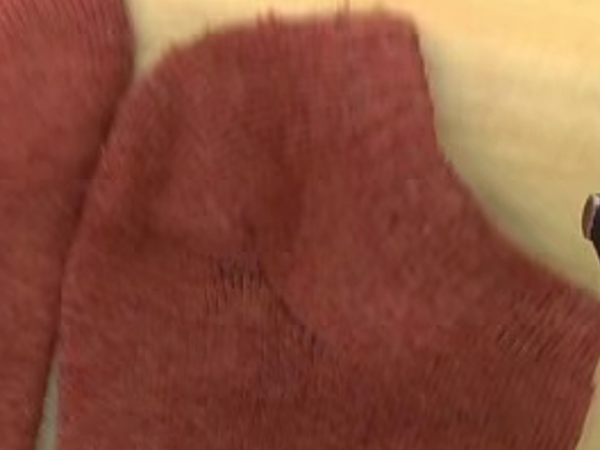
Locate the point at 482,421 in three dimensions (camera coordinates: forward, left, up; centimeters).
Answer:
(16.3, -3.2, -3.4)

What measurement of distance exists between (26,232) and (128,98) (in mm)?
28

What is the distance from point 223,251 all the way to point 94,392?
0.031 meters

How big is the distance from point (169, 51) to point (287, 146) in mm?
27

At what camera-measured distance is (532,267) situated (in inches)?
6.49

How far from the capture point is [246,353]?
0.154m

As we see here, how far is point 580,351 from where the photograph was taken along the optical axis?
0.548 feet

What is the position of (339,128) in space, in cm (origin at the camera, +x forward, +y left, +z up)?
(15.9, -0.7, 1.7)

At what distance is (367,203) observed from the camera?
0.160m

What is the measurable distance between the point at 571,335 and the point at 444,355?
2.4cm

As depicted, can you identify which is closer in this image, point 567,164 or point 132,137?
point 132,137

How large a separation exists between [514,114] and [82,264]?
0.086m

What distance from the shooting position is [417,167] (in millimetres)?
161

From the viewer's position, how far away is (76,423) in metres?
0.144

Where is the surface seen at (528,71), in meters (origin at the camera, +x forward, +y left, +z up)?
(0.175, -0.044, 0.030)

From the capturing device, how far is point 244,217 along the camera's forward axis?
154mm

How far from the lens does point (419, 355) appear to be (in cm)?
16.1

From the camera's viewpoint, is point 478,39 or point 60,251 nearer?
point 60,251

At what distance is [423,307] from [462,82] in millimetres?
43

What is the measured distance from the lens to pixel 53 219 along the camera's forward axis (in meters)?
0.145
